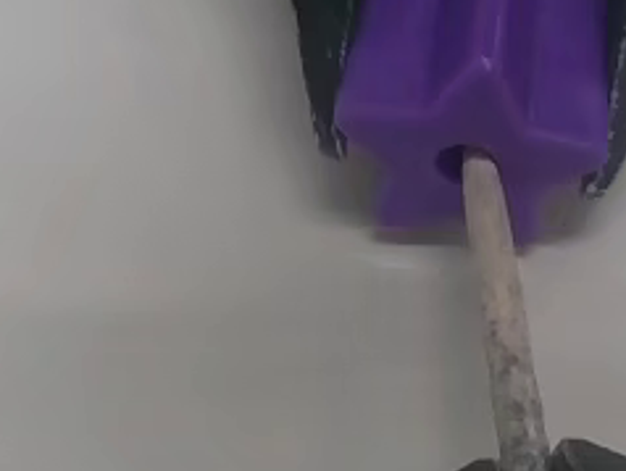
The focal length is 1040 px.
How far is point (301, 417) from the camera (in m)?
0.12
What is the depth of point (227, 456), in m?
0.12
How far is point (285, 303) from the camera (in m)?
0.13
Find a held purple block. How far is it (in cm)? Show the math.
Position in the image: (472, 77)
Endpoints: (348, 53), (607, 79)
Size in the image = √((607 − 348)² + (79 − 53)²) = 260 px
True size ≈ 3.0 cm
Depth = focal length × true size ÷ size in the image = 1040 × 3.0 ÷ 260 = 12.0 cm
